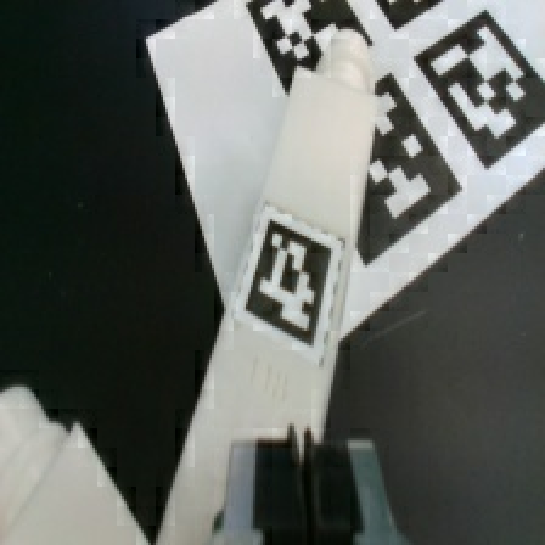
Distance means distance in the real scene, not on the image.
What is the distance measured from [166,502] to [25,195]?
10.1cm

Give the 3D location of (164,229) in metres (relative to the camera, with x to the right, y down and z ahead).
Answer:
(-0.045, -0.009, 0.153)

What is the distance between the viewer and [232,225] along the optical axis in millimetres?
153

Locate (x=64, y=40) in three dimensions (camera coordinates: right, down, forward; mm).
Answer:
(-108, -65, 196)

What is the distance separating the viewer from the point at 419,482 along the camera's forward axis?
0.117 meters

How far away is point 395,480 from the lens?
11.8 centimetres

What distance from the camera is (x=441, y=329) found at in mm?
135

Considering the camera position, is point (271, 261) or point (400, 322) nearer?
point (271, 261)

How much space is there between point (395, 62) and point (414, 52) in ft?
0.036

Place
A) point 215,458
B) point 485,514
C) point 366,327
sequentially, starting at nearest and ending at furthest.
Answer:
point 215,458, point 485,514, point 366,327

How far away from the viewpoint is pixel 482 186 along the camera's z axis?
0.514 feet

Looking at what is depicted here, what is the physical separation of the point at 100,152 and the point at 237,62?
67mm

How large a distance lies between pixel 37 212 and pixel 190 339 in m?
0.075

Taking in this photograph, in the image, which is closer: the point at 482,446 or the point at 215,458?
the point at 215,458

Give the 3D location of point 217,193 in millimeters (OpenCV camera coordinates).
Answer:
(-24, -17, 159)

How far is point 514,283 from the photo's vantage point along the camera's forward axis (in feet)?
0.462

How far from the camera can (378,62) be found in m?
0.184

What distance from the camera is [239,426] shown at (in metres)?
0.095

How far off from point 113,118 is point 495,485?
17.0 cm

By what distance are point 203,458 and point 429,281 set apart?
0.092 metres

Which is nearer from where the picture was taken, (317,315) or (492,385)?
(317,315)

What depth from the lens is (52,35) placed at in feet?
0.648

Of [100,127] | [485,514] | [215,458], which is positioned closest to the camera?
[215,458]
